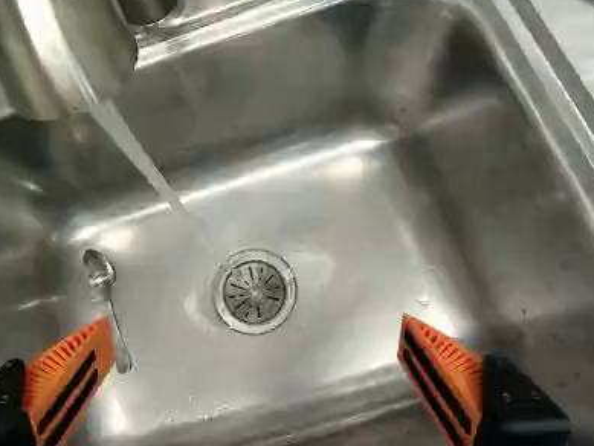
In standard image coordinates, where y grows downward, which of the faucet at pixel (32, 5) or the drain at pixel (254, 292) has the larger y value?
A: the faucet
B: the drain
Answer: B
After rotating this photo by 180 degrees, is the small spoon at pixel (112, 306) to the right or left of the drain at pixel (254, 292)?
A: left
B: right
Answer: B
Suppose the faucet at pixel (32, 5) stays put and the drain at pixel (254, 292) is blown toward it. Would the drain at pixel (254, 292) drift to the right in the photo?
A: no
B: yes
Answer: A
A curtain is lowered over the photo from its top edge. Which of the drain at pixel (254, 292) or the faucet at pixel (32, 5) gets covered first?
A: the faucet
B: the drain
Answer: A
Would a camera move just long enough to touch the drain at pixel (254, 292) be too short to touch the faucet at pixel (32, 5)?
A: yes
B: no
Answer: B
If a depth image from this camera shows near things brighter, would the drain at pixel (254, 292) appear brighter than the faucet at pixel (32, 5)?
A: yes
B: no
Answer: B
